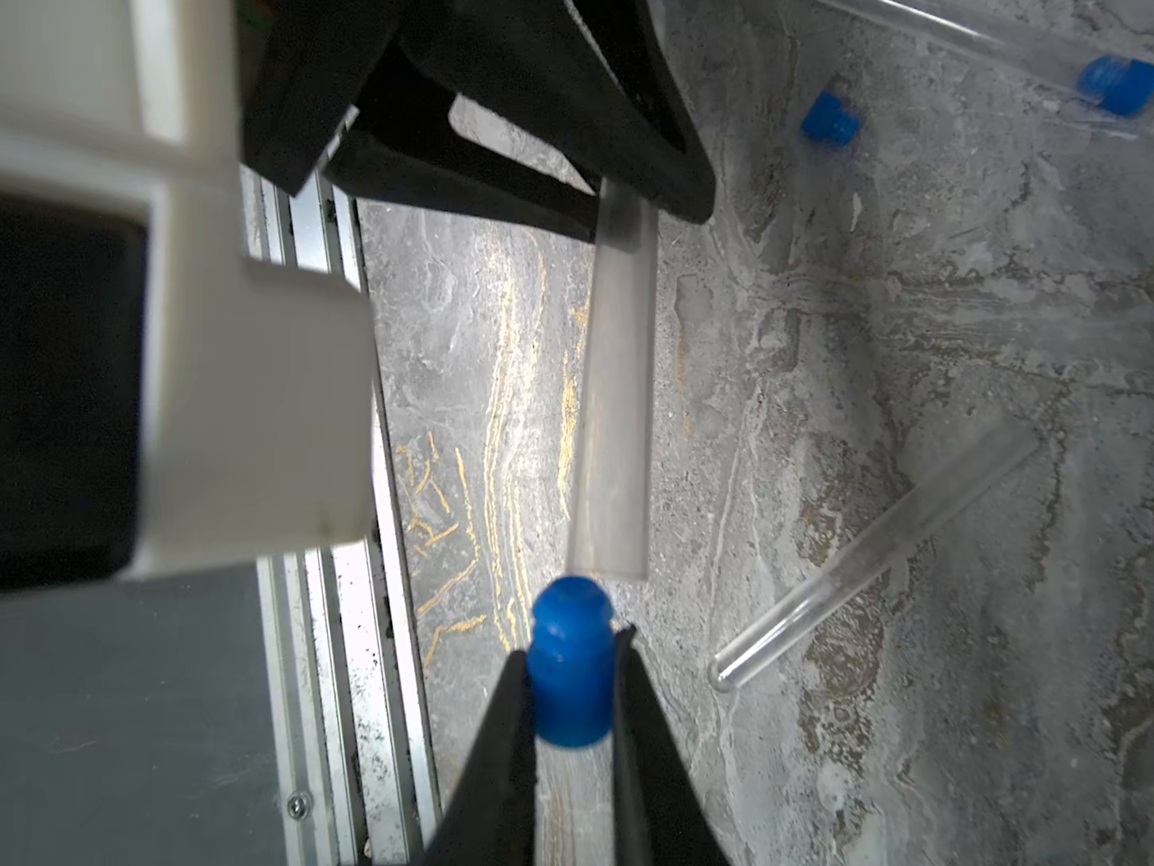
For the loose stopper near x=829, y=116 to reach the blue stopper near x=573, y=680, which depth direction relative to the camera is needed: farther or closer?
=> Closer.
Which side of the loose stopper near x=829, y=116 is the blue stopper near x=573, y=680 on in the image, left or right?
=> Left.
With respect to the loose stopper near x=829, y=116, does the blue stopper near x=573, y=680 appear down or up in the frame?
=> Down.
